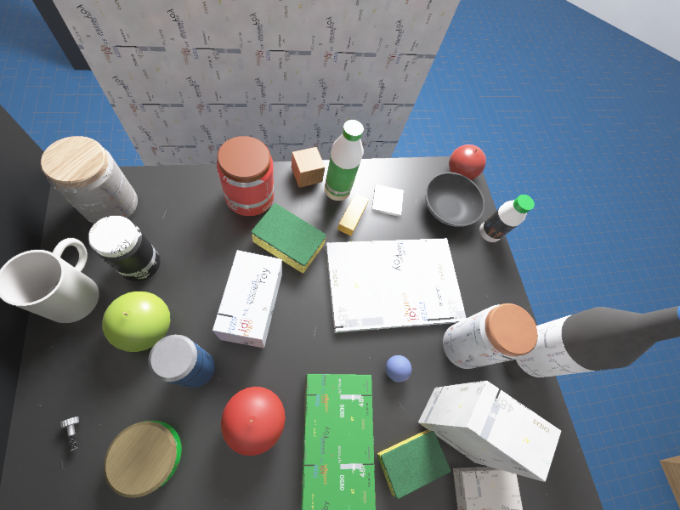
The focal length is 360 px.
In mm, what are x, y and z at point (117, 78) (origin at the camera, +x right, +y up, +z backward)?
(-535, 424, -867)

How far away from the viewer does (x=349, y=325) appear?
58.1 centimetres

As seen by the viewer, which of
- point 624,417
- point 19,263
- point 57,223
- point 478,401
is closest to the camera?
point 478,401

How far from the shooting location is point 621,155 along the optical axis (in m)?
2.114

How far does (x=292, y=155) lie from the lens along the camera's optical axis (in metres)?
0.657

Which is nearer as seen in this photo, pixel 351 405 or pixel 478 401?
pixel 478 401

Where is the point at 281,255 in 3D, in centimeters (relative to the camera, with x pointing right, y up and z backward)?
(-9.7, -0.1, -60.1)

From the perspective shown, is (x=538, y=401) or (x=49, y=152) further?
(x=538, y=401)

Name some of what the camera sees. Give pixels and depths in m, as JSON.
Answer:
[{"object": "box", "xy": [337, 443], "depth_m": 0.491}, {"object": "block", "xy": [308, 167], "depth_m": 0.648}, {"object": "jar", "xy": [246, 175], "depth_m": 0.541}]

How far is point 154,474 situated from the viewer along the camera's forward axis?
449 mm

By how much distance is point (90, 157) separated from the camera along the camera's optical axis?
505 mm

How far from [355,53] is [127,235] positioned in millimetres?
715

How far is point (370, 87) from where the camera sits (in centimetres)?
101.2

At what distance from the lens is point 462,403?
454 mm

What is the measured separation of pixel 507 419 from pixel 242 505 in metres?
0.359

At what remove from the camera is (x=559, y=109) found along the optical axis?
7.192 feet

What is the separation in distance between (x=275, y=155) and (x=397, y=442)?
96.8 centimetres

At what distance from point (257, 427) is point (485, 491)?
332mm
